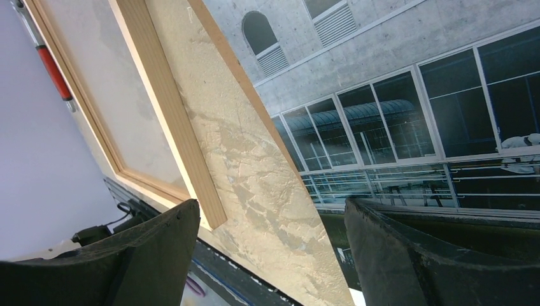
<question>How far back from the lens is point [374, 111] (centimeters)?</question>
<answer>11.6 cm.</answer>
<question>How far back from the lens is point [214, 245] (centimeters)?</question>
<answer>35.2 cm.</answer>
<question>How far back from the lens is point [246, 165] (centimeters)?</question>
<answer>21.1 cm.</answer>
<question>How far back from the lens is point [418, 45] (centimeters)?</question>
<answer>9.4 cm.</answer>
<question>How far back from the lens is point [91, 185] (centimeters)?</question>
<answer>74.6 cm.</answer>
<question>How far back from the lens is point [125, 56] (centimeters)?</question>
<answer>27.9 cm.</answer>
